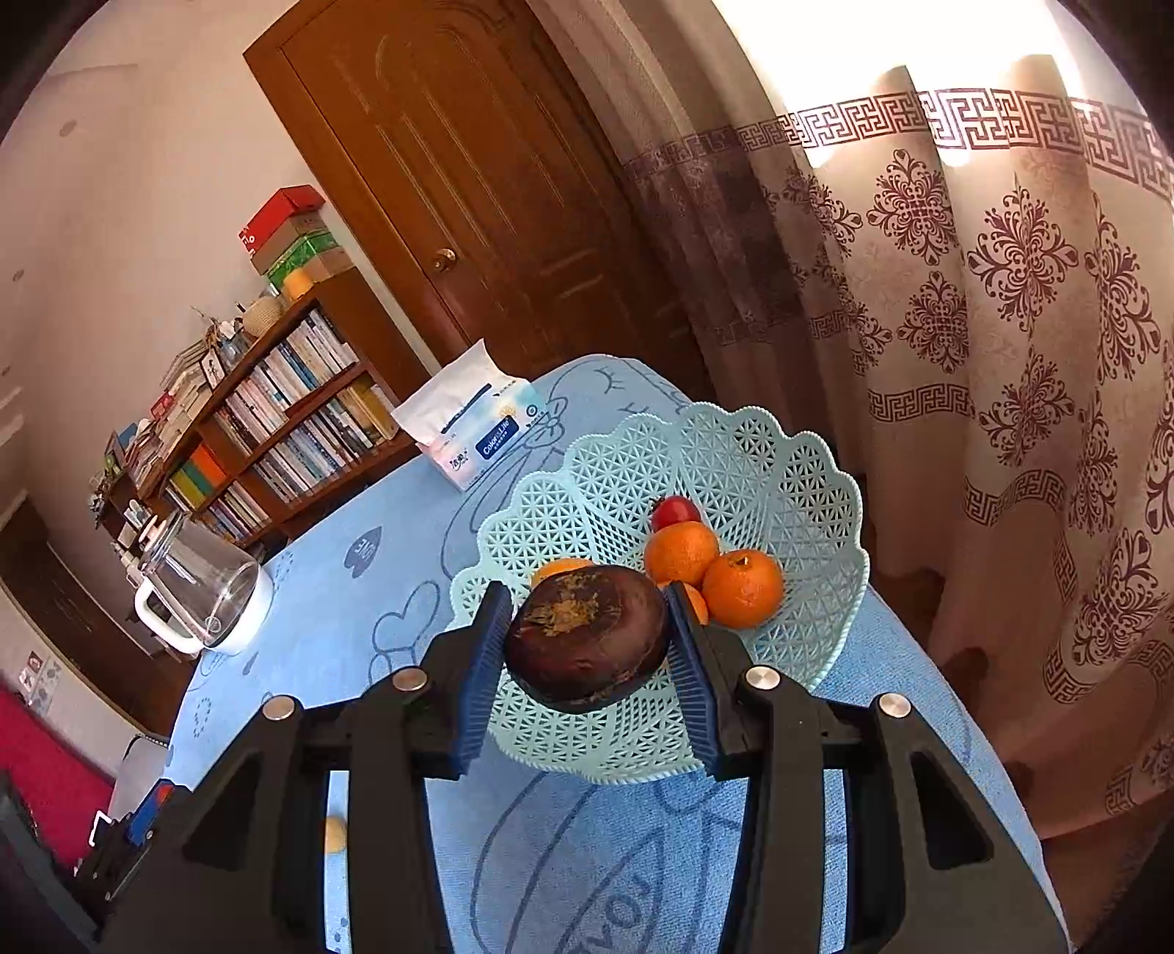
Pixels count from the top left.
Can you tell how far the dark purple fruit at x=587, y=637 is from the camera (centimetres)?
Maybe 9.6 cm.
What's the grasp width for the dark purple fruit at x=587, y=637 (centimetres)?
That'd be about 4.1 cm.
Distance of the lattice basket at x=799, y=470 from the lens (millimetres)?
That's 214 mm.
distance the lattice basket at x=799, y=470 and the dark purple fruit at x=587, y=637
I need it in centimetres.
Estimated: 16.7 cm.
